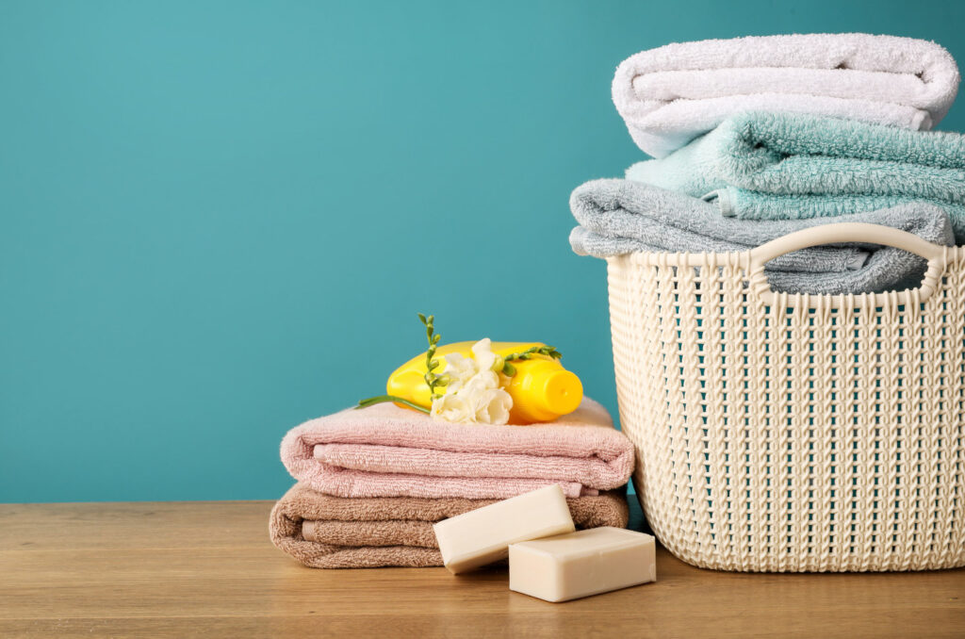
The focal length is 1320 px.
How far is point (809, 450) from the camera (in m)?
0.89
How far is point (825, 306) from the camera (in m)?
0.87
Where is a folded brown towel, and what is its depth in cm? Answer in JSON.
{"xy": [393, 527], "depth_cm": 94.1}
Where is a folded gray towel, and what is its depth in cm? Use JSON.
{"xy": [714, 232], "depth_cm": 91.0}
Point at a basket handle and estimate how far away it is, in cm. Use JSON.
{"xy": [849, 236], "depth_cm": 86.5}
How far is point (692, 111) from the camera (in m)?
0.96
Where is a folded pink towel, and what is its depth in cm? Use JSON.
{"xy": [455, 453], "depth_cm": 94.3}
